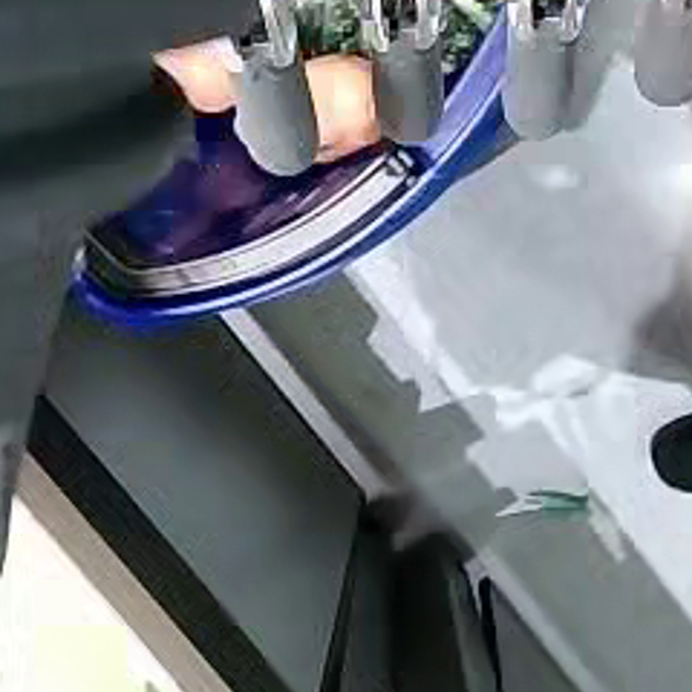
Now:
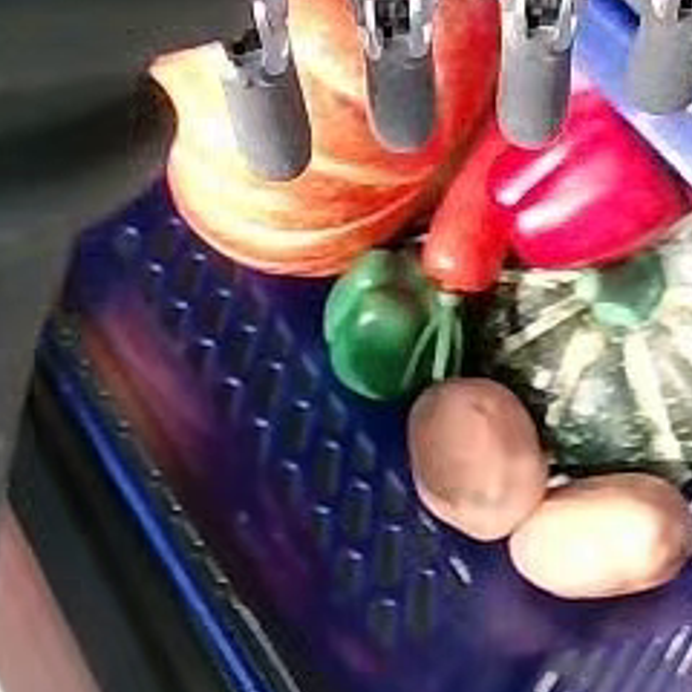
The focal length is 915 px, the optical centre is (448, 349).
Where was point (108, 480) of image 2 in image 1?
hidden
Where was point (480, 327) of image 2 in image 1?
hidden
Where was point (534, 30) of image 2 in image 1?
on the gripper
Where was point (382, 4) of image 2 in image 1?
on the gripper
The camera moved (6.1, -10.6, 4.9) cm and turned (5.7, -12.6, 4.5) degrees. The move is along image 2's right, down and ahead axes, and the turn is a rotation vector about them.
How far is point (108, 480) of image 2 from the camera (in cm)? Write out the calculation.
In image 1: hidden, so can't triangulate
Depth ≈ 44.2 cm
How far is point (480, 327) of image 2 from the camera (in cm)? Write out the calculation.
In image 1: hidden, so can't triangulate
Depth ≈ 52.7 cm
